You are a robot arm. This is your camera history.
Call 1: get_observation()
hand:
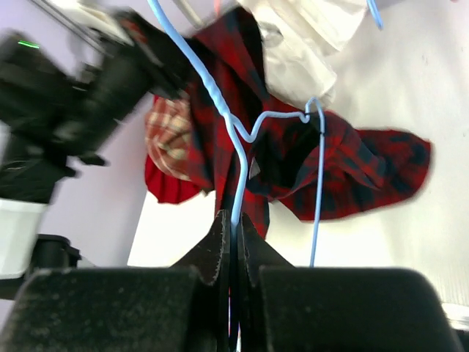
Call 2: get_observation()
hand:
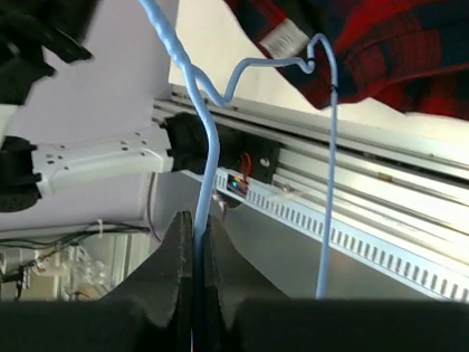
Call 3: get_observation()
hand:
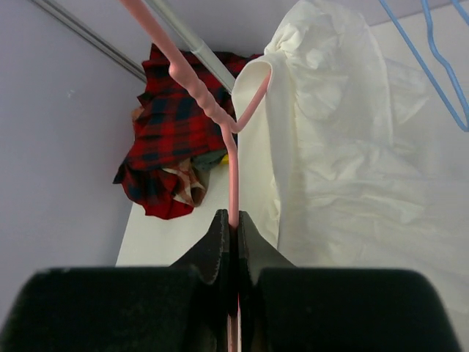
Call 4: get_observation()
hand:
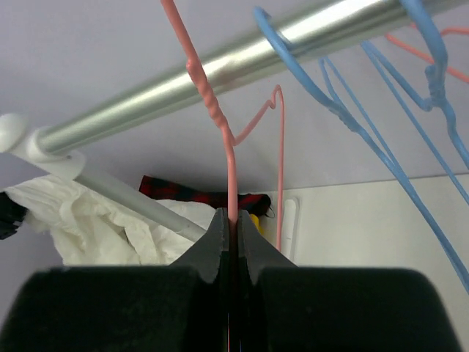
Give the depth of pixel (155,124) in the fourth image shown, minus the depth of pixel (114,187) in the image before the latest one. -0.368m.
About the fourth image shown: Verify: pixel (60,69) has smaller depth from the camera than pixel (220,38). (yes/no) No.
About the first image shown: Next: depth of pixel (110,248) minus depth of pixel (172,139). About 0.163m.
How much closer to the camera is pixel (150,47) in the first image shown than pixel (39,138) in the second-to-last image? 0.474m.
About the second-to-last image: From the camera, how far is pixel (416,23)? About 0.600m.
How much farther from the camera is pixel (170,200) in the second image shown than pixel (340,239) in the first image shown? 0.366m.
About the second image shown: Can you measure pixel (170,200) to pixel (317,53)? About 0.561m.
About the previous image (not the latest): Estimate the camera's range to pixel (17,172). About 0.711m.
